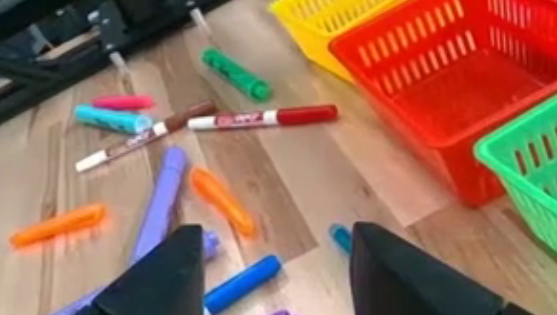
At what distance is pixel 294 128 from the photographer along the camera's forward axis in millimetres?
456

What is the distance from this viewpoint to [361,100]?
0.454 meters

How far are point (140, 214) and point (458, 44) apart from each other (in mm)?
255

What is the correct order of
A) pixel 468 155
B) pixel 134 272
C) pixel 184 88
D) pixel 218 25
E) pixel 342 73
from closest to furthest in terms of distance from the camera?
pixel 134 272
pixel 468 155
pixel 342 73
pixel 184 88
pixel 218 25

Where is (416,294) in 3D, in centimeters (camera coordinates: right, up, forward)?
(1.7, -1.7, 7.8)

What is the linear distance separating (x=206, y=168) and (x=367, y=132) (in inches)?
4.84

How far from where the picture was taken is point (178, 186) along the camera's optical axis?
0.446m

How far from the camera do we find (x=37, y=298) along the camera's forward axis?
0.416 meters

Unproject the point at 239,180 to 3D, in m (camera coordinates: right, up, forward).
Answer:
(-0.028, -0.016, 0.433)

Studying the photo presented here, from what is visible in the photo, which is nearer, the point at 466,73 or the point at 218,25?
the point at 466,73

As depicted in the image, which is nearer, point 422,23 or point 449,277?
point 449,277

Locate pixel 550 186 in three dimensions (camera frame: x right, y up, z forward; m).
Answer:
(0.125, -0.013, 0.295)

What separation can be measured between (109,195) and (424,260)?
42.8 cm

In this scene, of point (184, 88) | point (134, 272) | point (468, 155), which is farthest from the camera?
point (184, 88)

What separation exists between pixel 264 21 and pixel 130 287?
0.584 meters

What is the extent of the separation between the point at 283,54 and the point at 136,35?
0.240 metres

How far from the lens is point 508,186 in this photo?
0.269 metres

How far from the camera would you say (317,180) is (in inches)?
15.74

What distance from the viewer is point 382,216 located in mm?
351

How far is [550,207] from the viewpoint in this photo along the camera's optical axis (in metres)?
0.244

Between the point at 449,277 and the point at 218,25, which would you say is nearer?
the point at 449,277

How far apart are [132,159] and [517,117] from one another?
0.331 meters

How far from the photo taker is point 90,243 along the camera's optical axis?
0.443m
